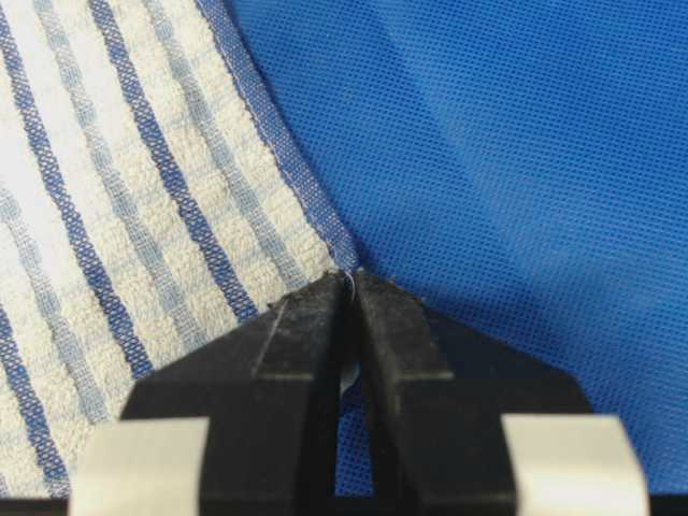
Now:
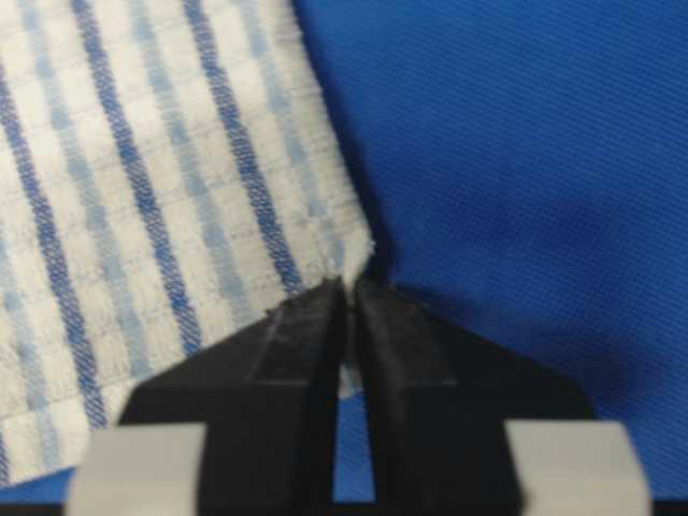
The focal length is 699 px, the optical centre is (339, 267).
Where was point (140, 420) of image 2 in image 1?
on the gripper
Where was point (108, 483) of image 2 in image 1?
on the gripper
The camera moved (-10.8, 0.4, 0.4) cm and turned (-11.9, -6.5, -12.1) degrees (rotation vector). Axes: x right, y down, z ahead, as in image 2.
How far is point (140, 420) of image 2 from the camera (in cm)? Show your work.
In image 1: it moves with the camera, so can't triangulate
Depth: about 7.6 cm
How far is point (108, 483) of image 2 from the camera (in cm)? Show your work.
In image 1: it moves with the camera, so can't triangulate
Depth: about 6.8 cm
